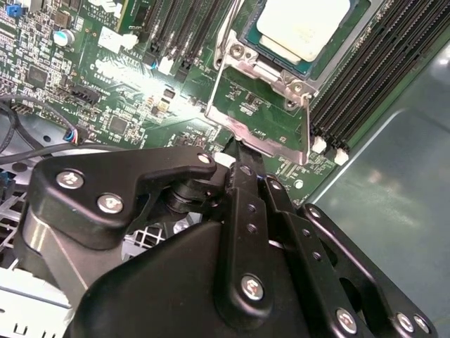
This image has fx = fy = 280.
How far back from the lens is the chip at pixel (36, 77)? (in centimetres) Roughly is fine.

18 centimetres.

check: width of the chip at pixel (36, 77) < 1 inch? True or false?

True.

